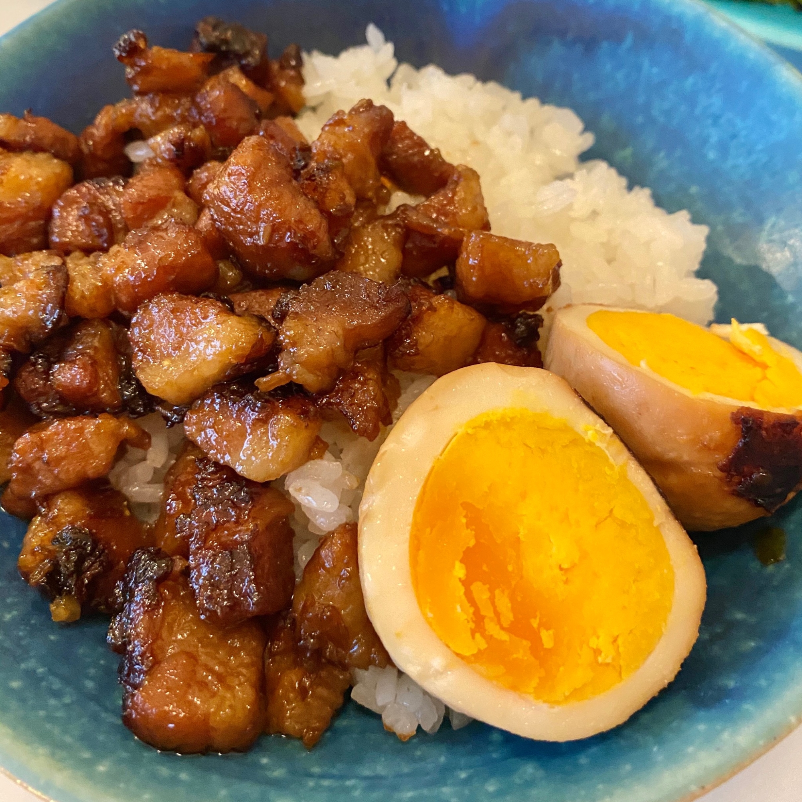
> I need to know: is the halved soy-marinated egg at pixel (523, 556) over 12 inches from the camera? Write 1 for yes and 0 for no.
0
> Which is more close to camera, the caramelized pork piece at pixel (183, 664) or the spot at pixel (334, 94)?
caramelized pork piece at pixel (183, 664)
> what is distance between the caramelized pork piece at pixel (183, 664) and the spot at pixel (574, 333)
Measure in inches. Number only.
2.8
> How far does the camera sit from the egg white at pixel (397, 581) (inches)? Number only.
5.2
